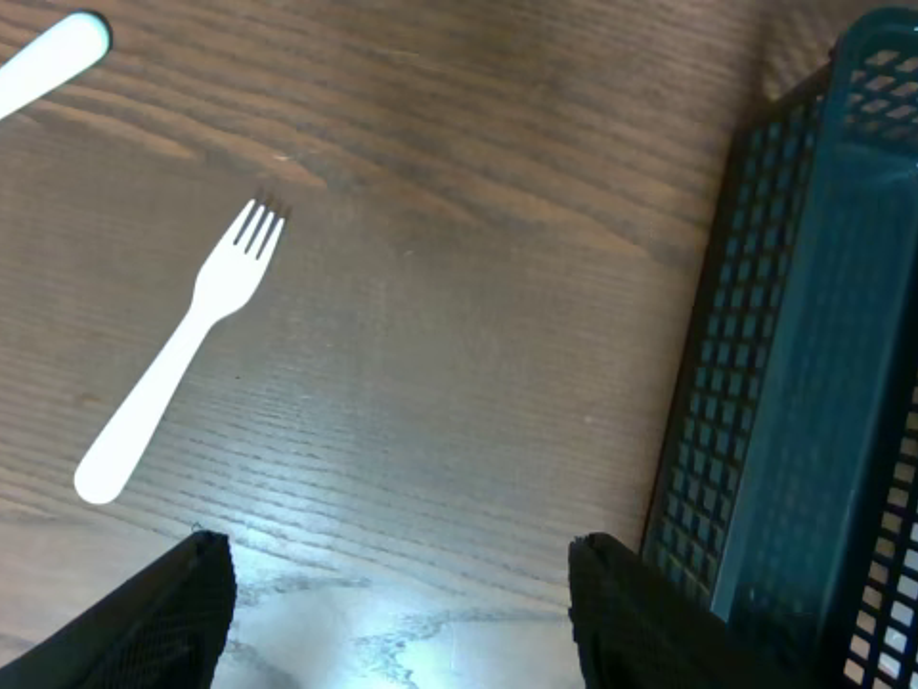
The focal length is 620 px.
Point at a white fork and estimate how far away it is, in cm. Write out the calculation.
Pixel: (232, 270)
Opposite edges: (90, 500), (270, 211)
Apparent size = sqrt((270 - 90)^2 + (500 - 211)^2) = 340 px
Actual size ≈ 16.2 cm
Distance = focal length * actual size / apparent size = 620 * 16.2 / 340 = 29.5 cm
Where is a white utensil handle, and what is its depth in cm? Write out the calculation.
Pixel: (109, 460)
Opposite edges: (86, 500), (195, 318)
Apparent size = sqrt((195 - 86)^2 + (500 - 318)^2) = 212 px
Actual size ≈ 10.2 cm
Distance = focal length * actual size / apparent size = 620 * 10.2 / 212 = 29.8 cm
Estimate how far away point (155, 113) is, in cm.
28.9
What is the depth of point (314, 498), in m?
0.302
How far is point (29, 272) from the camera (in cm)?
29.0
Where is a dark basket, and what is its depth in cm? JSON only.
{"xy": [823, 534], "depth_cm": 30.8}
